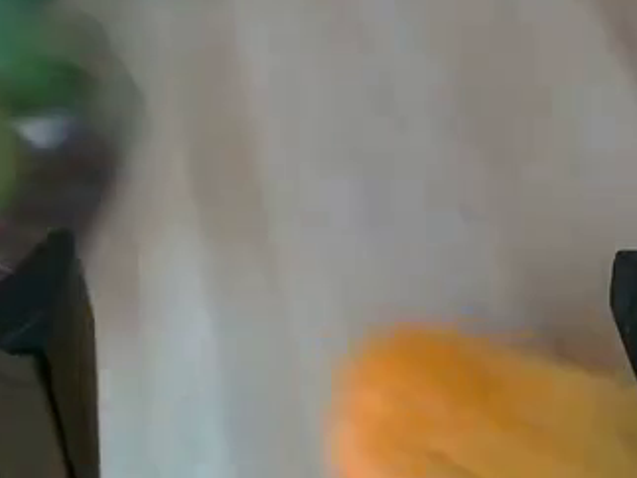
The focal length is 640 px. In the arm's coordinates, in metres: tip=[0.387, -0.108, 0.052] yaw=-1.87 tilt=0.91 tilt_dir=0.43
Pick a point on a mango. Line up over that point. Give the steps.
Mango: pixel (492, 423)
Spot straight below the gripper: (572, 294)
Error right in the picture ≈ -0.014 m
Error up in the picture ≈ -0.028 m
Picture right, in the arm's axes = (cos(yaw), sin(yaw)) = (cos(-1.87), sin(-1.87)) = (-0.295, -0.956)
Picture up, in the arm's axes = (-sin(yaw), cos(yaw)) = (0.956, -0.295)
Move = error right · picture right + error up · picture up = -0.014 · (-0.295, -0.956) + (-0.028) · (0.956, -0.295) = (-0.023, 0.022) m
Target = tip + move = (0.387, -0.108) + (-0.023, 0.022) = (0.364, -0.086) m
Length of the move = √((-0.023)² + 0.022²) = 0.032 m
Already lined up (within 0.02 m)? 0.032 ≥ 0.02, so no
